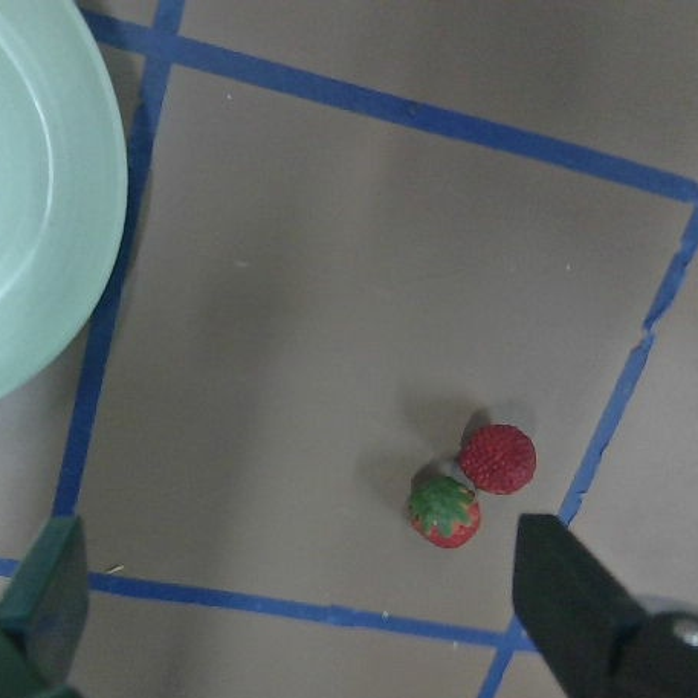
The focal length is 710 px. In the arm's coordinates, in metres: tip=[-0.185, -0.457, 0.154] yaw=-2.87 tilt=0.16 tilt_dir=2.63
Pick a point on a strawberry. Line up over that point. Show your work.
Strawberry: pixel (445, 512)
Spot straight below the gripper: (239, 343)
Gap right in the image ≈ 0.087 m
Gap up in the image ≈ -0.073 m
Image right, in the arm's axes = (cos(yaw), sin(yaw)) = (cos(-2.87), sin(-2.87)) = (-0.963, -0.268)
Image up, in the arm's axes = (-sin(yaw), cos(yaw)) = (0.268, -0.963)
Move = gap right × image right + gap up × image up = 0.087 × (-0.963, -0.268) + (-0.073) × (0.268, -0.963) = (-0.103, 0.047) m
Target = tip + move = (-0.185, -0.457) + (-0.103, 0.047) = (-0.288, -0.410) m
Distance to move = √((-0.103)² + 0.047²) = 0.113 m
Already lined up (within 0.02 m)? 0.113 ≥ 0.02, so no
